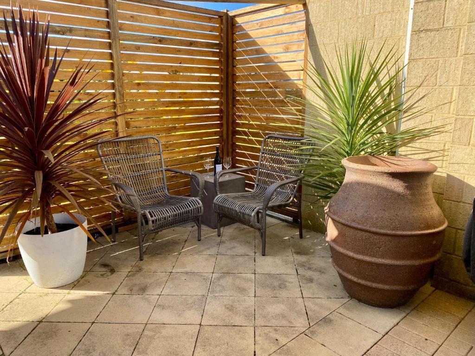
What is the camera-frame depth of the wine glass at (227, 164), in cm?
377.7
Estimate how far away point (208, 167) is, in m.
3.71
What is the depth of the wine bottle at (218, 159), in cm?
373.2
